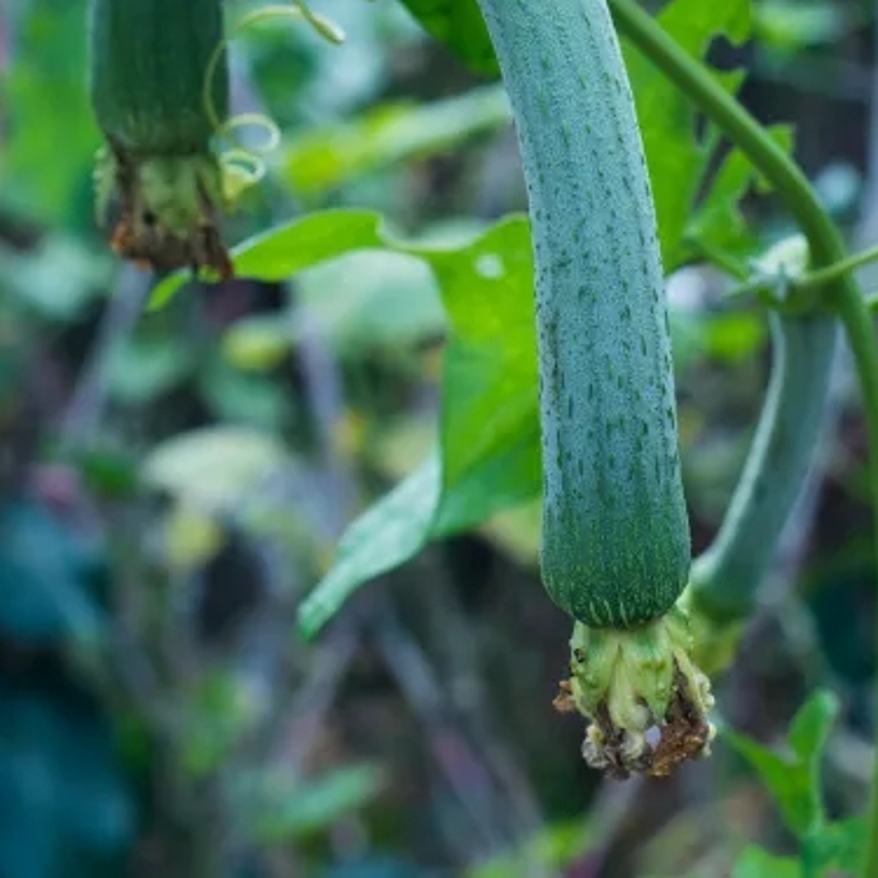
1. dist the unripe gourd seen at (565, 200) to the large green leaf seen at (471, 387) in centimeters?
~24.9 centimetres
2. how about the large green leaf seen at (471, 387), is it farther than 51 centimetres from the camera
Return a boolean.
True
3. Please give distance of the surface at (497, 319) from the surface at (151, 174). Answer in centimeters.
~11.1 centimetres
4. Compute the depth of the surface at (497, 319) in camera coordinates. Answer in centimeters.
~80.0 centimetres
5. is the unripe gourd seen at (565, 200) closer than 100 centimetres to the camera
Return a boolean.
True
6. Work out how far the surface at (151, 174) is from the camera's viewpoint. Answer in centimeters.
~74.2 centimetres
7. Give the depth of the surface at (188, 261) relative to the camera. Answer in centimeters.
~74.7 centimetres
